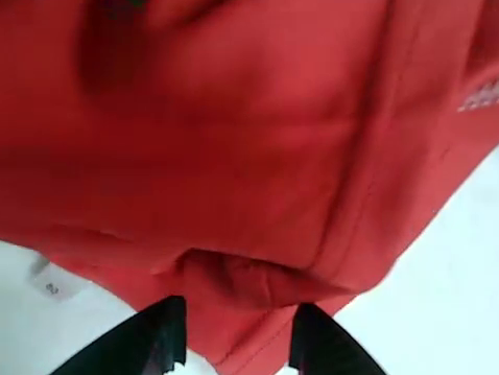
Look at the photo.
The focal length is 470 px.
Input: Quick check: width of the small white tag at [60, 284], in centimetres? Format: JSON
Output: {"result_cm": 1.5}
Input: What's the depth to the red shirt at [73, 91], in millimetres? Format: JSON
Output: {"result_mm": 145}
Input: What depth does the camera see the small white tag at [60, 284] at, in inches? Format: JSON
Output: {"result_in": 6.7}
